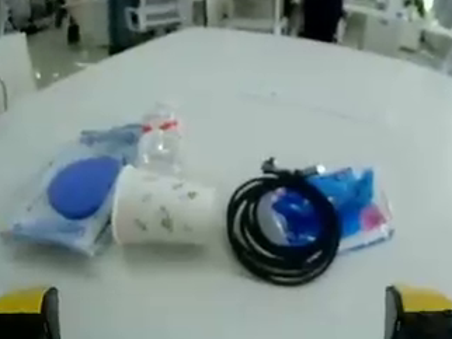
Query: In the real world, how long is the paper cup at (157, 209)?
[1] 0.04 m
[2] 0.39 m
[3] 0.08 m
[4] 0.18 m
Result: 3
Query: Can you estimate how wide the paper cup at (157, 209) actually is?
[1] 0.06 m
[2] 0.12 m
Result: 1
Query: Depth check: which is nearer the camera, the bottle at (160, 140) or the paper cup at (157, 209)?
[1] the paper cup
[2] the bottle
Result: 1
